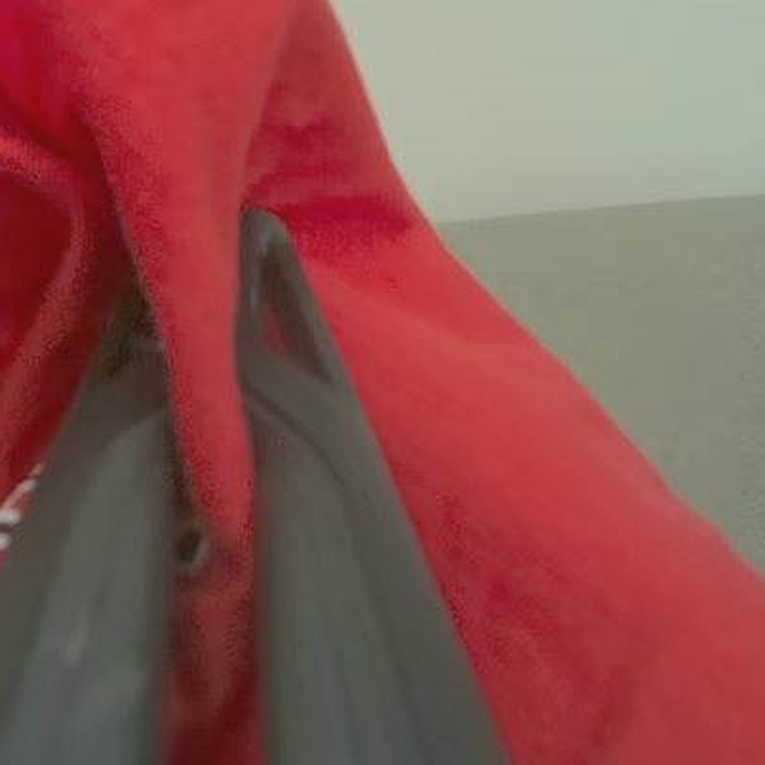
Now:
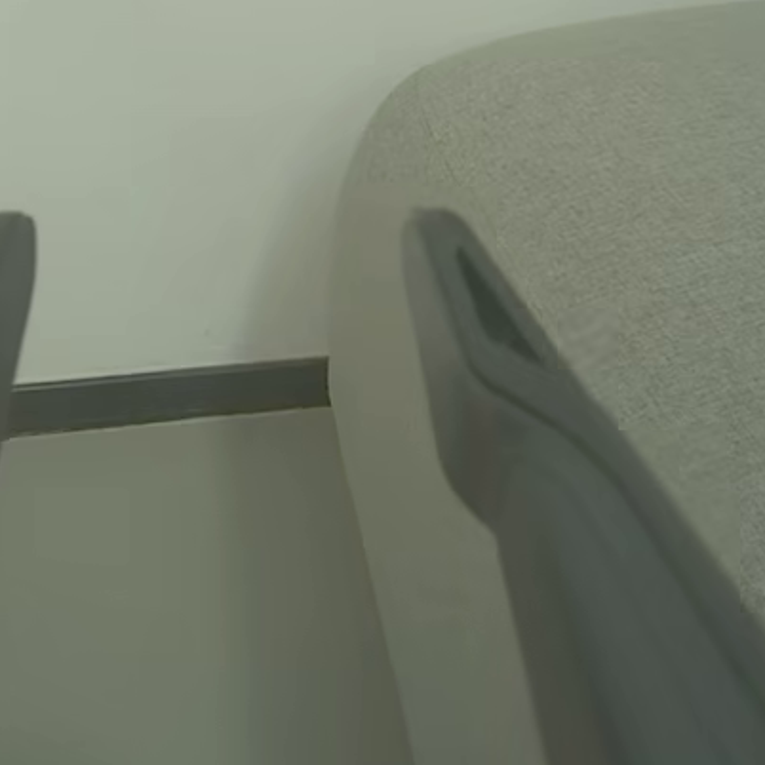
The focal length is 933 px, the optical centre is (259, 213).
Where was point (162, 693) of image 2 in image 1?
out of view
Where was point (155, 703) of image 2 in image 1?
out of view
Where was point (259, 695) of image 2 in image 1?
out of view
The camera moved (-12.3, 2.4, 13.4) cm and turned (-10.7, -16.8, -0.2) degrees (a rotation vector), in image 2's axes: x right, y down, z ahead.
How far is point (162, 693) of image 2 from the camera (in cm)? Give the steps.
In image 1: out of view, so can't triangulate
Depth by eye ≈ 54.2 cm
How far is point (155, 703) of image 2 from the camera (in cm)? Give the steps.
In image 1: out of view, so can't triangulate
Depth by eye ≈ 53.8 cm
